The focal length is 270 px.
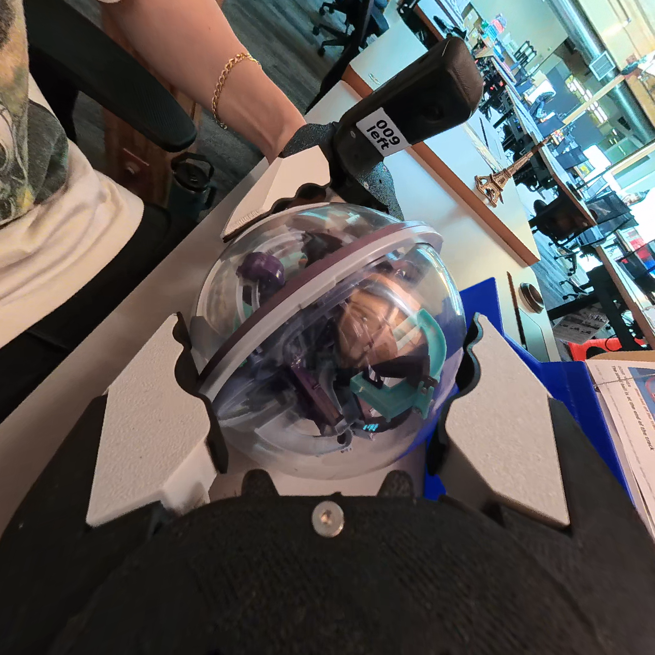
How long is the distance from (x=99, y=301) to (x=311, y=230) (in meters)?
0.23

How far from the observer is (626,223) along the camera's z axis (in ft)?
12.73

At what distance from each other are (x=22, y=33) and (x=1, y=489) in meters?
0.26

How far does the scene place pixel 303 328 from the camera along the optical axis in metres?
0.11

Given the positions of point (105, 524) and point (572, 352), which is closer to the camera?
point (105, 524)

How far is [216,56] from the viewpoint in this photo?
249mm

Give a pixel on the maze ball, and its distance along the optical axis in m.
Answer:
[329,347], 0.113 m

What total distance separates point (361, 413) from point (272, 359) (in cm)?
4.6

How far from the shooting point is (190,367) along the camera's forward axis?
0.10 meters

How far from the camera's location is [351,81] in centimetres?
62.8

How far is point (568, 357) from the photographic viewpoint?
9.016 ft

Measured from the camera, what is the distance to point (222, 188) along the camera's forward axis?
124.0cm

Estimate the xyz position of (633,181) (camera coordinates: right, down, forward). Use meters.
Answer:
(4.924, -2.348, 4.425)

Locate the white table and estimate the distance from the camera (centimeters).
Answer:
[106,354], 17.8 centimeters

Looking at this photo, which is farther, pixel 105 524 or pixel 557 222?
pixel 557 222

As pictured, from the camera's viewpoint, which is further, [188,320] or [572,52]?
[572,52]

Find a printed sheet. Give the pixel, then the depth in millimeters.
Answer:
(630,407), 350 millimeters

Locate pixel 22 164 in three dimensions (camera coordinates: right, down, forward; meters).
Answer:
(-0.219, -0.117, 0.197)

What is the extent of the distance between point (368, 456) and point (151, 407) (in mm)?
97

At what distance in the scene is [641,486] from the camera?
0.981 feet
